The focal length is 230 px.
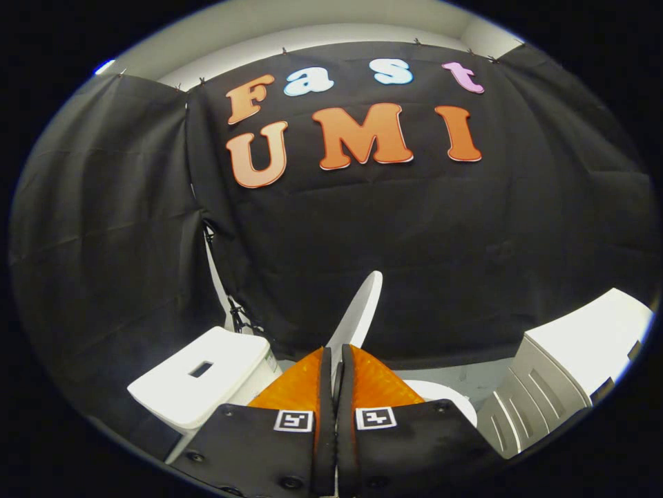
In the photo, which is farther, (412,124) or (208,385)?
(412,124)

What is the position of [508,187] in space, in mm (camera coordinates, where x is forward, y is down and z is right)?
(760, -331, 800)

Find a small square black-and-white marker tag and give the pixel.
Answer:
(293,420)

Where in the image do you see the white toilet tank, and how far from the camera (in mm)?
(201, 380), 326 mm

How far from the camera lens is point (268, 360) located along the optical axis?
50.6 centimetres

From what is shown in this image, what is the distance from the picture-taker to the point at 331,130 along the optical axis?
87.3 centimetres

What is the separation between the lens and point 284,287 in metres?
1.185

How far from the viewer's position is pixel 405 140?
822 millimetres

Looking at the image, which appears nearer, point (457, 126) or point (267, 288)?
point (457, 126)

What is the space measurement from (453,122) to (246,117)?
1.015 m

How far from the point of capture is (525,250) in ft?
2.650

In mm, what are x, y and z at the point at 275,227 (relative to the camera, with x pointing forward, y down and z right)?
(1089, -120, -277)

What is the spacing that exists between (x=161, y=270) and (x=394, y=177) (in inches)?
44.34

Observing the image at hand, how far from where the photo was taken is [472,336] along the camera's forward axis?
3.286 ft

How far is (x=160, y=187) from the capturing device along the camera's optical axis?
2.812ft

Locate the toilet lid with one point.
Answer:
(362, 308)

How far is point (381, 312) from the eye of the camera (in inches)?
42.79

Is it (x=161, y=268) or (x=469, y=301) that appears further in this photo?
(x=469, y=301)

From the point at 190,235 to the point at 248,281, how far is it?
1.543 feet

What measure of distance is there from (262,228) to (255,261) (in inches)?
9.18
